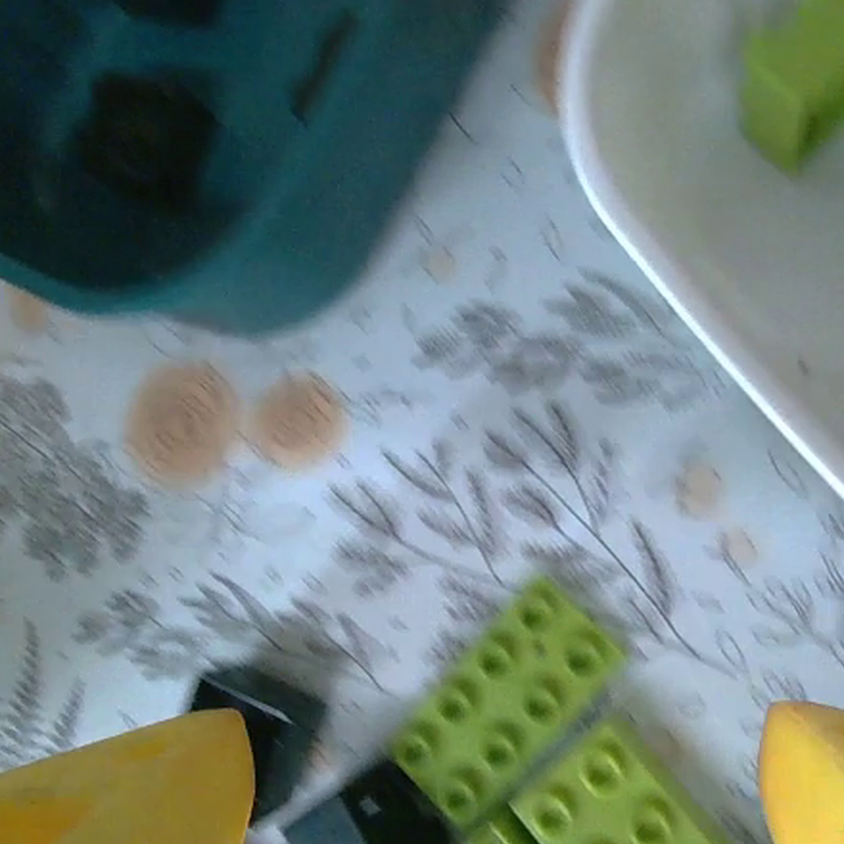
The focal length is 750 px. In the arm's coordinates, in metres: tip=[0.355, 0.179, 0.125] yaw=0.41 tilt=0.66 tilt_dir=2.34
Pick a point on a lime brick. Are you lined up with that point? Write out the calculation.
Lime brick: at (543, 660)
Spot straight below the gripper: (607, 665)
Gap right in the picture ≈ -0.016 m
Gap up in the picture ≈ 0.001 m
Picture right, in the arm's axes = (cos(yaw), sin(yaw)) = (cos(0.41), sin(0.41)) = (0.917, 0.399)
Picture up, in the arm's axes = (-sin(yaw), cos(yaw)) = (-0.399, 0.917)
Move = gap right × picture right + gap up × picture up = -0.016 × (0.917, 0.399) + 0.001 × (-0.399, 0.917) = (-0.015, -0.005) m
Target = tip + move = (0.355, 0.179) + (-0.015, -0.005) = (0.340, 0.174) m
Length of the move = √((-0.015)² + (-0.005)²) = 0.016 m
Lined up (within 0.02 m)? 0.016 < 0.02, so yes
